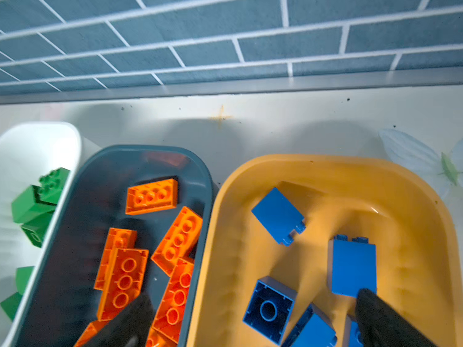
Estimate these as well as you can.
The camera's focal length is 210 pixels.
If the yellow container @ (355, 196) were pushed to the left in the image, would it end up nearer the photo's centre?
(A) yes
(B) no
Answer:
(A)
If the chunky blue plastic brick @ (276, 212) slid steadily leftward across the picture while the orange brick @ (153, 196) stayed put, would their side-to-side gap shrink at first?
(A) no
(B) yes
Answer:
(B)
From the camera's view, is the claim 'the orange brick @ (153, 196) is not left of the chunky blue plastic brick @ (276, 212)' mistaken?
(A) no
(B) yes
Answer:
(B)
